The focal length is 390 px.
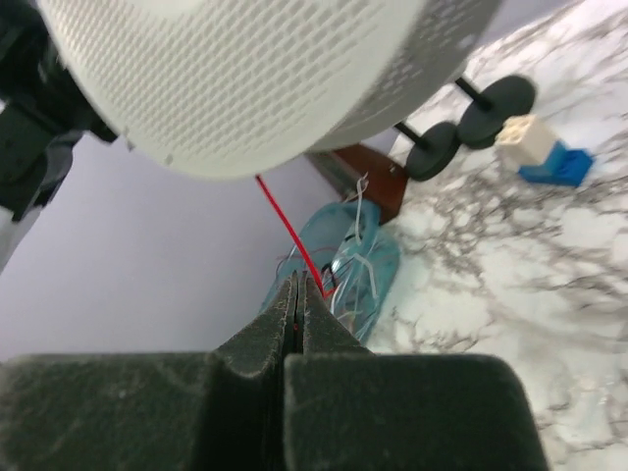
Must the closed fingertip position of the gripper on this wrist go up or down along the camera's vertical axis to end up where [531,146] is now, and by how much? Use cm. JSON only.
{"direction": "up", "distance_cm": 10.6}

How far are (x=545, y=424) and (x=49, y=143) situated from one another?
43.4cm

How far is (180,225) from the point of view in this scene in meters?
0.679

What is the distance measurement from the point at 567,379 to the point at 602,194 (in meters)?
0.171

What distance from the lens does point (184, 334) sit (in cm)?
69.8

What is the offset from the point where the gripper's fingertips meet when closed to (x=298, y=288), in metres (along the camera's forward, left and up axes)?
(-0.017, 0.000, 0.002)

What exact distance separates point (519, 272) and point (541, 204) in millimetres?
79

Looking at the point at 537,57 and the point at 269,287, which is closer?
the point at 537,57

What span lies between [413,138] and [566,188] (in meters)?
0.267

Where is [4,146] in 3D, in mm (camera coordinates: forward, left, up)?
(276, 227, 66)

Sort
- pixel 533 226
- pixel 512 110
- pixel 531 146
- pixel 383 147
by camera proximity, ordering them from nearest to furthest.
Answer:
pixel 531 146
pixel 533 226
pixel 512 110
pixel 383 147

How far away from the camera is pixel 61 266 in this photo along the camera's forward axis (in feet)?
2.018

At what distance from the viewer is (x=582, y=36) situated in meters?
0.473

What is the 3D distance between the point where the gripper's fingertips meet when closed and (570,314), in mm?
281

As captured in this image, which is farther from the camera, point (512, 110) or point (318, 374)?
point (512, 110)

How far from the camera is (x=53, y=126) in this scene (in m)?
0.296

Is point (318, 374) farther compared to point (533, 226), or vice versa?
point (533, 226)

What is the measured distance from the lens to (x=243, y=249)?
2.373ft

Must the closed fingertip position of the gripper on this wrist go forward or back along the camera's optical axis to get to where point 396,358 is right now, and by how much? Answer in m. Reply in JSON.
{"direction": "back", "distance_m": 0.115}

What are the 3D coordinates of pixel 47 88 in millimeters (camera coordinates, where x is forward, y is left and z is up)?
(285, 202, 112)

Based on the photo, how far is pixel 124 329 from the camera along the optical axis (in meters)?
0.660

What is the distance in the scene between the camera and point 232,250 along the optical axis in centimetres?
71.6

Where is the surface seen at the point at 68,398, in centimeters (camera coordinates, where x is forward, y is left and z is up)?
(3.2, 2.1, -1.4)

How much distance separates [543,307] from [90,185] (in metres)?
0.653

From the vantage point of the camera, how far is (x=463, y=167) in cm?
54.7

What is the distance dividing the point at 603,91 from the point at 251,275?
58.6 centimetres

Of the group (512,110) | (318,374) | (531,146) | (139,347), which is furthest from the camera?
(139,347)
